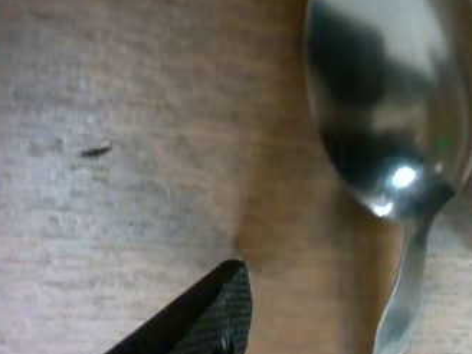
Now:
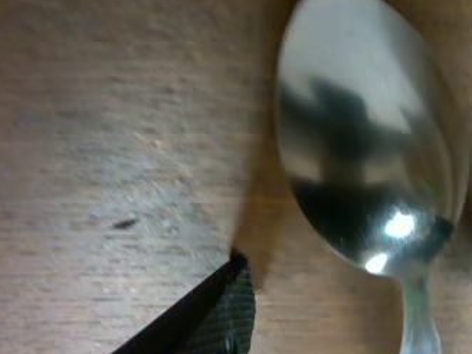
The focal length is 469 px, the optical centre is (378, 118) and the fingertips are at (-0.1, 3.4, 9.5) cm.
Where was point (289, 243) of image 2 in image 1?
[277, 188]
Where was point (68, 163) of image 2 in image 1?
[35, 75]
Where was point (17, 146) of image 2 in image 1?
out of view
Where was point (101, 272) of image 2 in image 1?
[59, 206]
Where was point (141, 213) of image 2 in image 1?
[115, 142]
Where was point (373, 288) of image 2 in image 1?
[357, 242]
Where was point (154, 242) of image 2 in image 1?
[126, 176]
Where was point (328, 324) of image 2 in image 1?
[304, 277]
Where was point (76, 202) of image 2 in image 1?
[40, 122]
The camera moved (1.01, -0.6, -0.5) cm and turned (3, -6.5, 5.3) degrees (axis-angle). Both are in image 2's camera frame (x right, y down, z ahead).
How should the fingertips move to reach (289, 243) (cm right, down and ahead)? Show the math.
Match in image 1: (277, 188)
Lens distortion: small
With the camera's turn undone = (277, 188) rotated by (-3, 6.5, -5.3) degrees = (339, 218)
Parallax in x = 339 - 289 = 50 px
Pixels from centre = 339 - 378 = -39 px
Depth = (focal length * move right - pixels from centre * move ahead) / parallax = (469 * 1.01 - (-39) * (-0.5)) / 50 = (473.69 - 19.5) / 50 = 454.19 / 50 = 9.1 cm
Right of the camera = (x - centre x) * depth / focal length = (289 - 378) * 9.1 / 469 = -1.7 cm
Down from the camera = (y - centre y) * depth / focal length = (243 - 118) * 9.1 / 469 = 2.4 cm
From the fingertips = (right, down, depth) - fingertips = (-1.7, 2.4, 9.1) - (-0.1, 3.4, 9.5) = (-1.6, -1.0, -0.4) cm
Between the fingers? maybe
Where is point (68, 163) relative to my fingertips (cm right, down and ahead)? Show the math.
Match in image 1: (35, 75)
Lens distortion: small
With the camera's turn undone = (35, 75) rotated by (-3, 6.5, -5.3) degrees = (110, 129)
Parallax in x = 110 - 68 = 42 px
Pixels from centre = 110 - 378 = -268 px
Depth = (focal length * move right - pixels from centre * move ahead) / parallax = (469 * 1.01 - (-268) * (-0.5)) / 42 = (473.69 - 134) / 42 = 339.69 / 42 = 8.1 cm
Right of the camera = (x - centre x) * depth / focal length = (68 - 378) * 8.1 / 469 = -5.4 cm
Down from the camera = (y - centre y) * depth / focal length = (163 - 118) * 8.1 / 469 = 0.8 cm
From the fingertips = (right, down, depth) - fingertips = (-5.4, 0.8, 8.1) - (-0.1, 3.4, 9.5) = (-5.3, -2.6, -1.4) cm
Between the fingers? no
